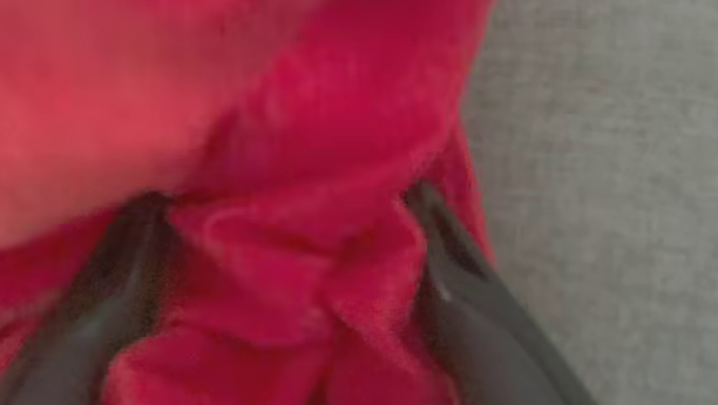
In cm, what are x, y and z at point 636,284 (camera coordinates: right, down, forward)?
(5.3, 1.5, 12.1)

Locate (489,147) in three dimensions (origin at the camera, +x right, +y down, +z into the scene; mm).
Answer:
(27, -12, 124)

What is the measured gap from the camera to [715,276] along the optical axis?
12.0cm

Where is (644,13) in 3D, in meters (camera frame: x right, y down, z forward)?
(0.059, -0.039, 0.121)

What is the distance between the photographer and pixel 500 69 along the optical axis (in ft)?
0.407

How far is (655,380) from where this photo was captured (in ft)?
0.397

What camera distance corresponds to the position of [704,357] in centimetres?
12.0

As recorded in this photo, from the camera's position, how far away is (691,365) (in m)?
0.120

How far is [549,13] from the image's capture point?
0.404 feet

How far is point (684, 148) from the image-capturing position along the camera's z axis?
120mm

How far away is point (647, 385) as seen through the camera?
0.121 m

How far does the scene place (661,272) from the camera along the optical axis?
0.396 feet
